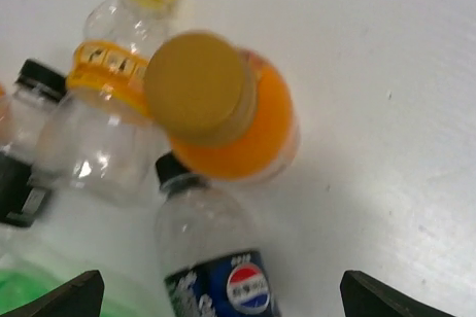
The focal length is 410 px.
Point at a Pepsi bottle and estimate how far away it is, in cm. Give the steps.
Pixel: (231, 313)
Edge pixels: (170, 299), (264, 270)
Size in pixels = √((264 − 170)² + (299 − 270)²) = 98 px
Physical size ≈ 5.4 cm
Distance = focal length × physical size / size in pixels = 410 × 5.4 / 98 = 22.6 cm
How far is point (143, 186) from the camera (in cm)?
26.9
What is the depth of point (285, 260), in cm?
25.3
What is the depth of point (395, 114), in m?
0.235
